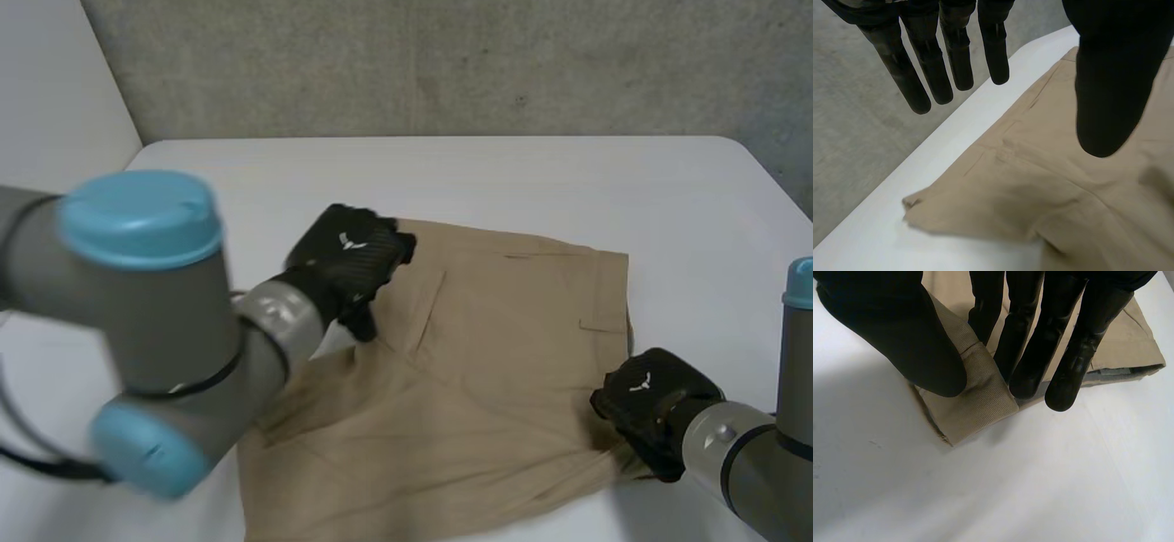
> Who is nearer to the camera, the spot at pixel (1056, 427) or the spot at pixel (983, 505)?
spot at pixel (983, 505)
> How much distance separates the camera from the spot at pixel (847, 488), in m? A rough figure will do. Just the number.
0.12
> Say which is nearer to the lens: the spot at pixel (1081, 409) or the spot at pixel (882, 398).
spot at pixel (882, 398)
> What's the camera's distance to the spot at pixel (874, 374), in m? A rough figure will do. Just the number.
0.14
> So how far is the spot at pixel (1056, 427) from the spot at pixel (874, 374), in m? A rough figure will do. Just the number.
0.16
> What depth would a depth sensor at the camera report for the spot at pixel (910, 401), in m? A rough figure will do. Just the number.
0.15
